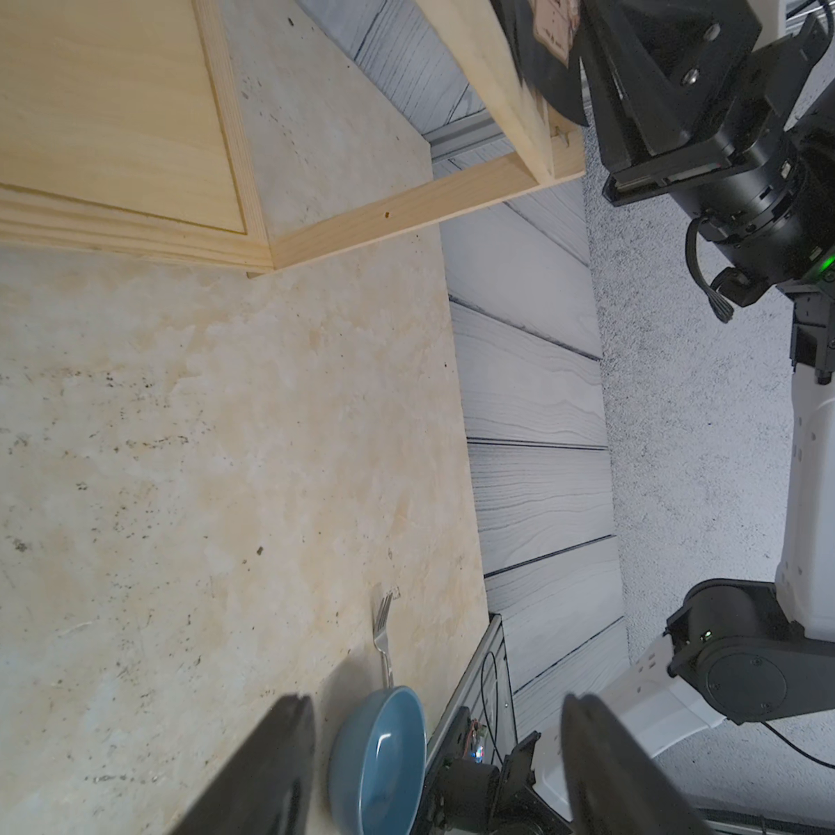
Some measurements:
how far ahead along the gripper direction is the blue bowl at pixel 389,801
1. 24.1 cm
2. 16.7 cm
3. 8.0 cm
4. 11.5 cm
2
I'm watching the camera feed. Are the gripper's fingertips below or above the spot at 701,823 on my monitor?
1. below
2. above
2
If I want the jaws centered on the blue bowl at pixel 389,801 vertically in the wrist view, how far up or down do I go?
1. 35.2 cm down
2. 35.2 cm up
1
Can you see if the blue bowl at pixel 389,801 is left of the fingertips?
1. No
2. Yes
2
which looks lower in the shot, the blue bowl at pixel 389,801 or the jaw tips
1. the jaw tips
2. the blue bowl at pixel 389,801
2
